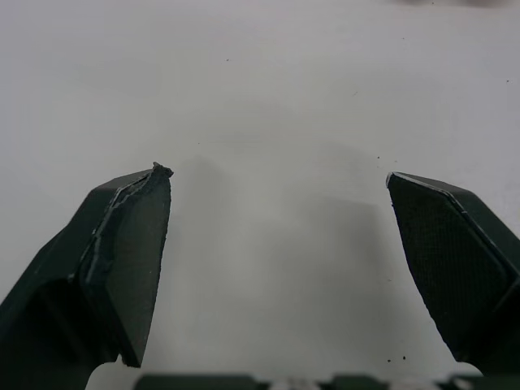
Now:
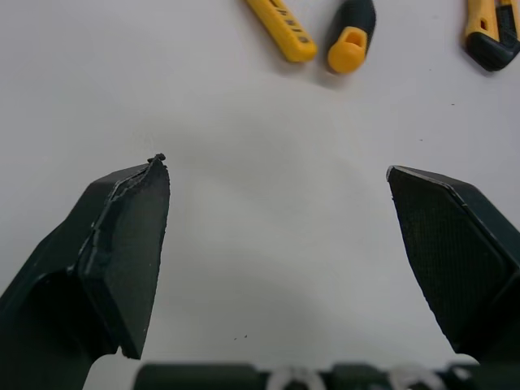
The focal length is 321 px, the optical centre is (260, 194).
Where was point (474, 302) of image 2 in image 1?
on the gripper
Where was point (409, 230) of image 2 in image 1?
on the gripper
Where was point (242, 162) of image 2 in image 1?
[342, 122]
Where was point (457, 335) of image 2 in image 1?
on the gripper
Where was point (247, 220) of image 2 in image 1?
[358, 190]
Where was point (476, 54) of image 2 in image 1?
out of view
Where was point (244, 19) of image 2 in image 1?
out of view
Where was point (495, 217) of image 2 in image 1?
on the gripper
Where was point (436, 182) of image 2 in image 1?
on the gripper
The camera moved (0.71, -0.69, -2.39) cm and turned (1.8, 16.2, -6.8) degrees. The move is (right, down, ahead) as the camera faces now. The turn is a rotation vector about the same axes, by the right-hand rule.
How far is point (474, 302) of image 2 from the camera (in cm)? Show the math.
Match in image 1: it moves with the camera, so can't triangulate
Depth ≈ 6.1 cm
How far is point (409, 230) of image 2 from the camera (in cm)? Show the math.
Match in image 1: it moves with the camera, so can't triangulate
Depth ≈ 8.6 cm
